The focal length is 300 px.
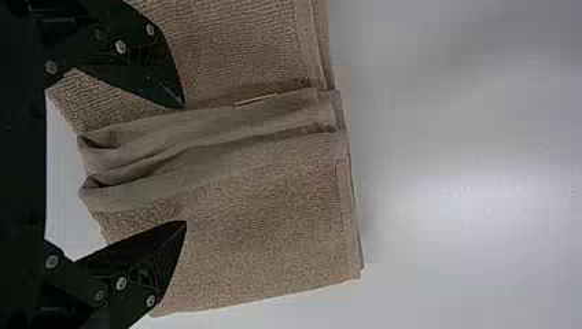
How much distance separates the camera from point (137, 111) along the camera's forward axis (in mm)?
186

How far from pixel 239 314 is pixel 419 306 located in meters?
0.187

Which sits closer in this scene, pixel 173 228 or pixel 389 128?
pixel 173 228

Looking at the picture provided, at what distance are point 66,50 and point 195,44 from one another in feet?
0.257

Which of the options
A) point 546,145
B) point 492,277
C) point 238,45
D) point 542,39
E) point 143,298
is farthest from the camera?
point 492,277

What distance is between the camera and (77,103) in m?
0.178

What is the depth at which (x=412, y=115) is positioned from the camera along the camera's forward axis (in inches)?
8.66

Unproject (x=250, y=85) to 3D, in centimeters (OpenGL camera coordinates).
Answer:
(-2.8, 4.9, -18.9)

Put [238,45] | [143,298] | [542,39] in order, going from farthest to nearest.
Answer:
1. [542,39]
2. [238,45]
3. [143,298]

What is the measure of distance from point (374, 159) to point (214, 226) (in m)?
0.130

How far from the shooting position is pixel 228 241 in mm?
211

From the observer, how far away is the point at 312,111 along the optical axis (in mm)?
182

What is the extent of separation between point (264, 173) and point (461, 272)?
231 millimetres

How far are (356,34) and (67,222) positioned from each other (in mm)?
273

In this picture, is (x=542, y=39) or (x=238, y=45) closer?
(x=238, y=45)

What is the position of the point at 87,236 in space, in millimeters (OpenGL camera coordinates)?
(-180, -63, -255)

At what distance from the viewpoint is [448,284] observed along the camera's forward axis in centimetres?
29.7

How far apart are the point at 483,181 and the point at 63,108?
0.308 m

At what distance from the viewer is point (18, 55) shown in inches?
3.43

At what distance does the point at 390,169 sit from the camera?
23.8cm

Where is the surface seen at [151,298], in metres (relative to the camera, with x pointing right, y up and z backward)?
(-0.069, -0.065, -0.142)

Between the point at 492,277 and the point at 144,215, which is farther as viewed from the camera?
the point at 492,277

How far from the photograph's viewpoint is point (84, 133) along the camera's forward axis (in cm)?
18.6
